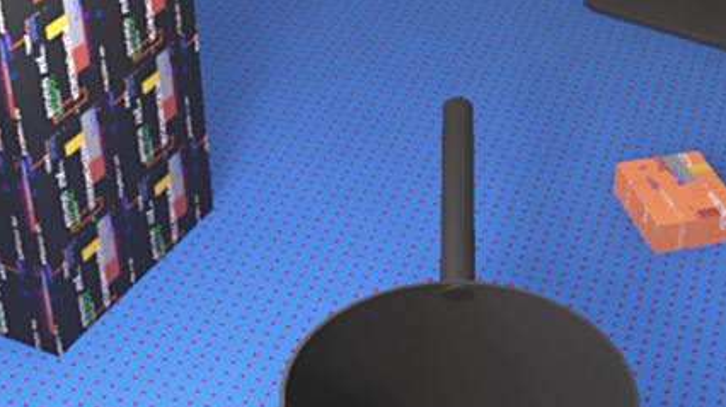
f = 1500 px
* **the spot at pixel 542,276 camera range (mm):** 1097
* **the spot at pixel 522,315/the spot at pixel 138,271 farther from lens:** spot at pixel 138,271
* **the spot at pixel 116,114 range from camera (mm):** 1016
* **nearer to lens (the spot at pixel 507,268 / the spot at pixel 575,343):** spot at pixel 575,343
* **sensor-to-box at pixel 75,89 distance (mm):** 966
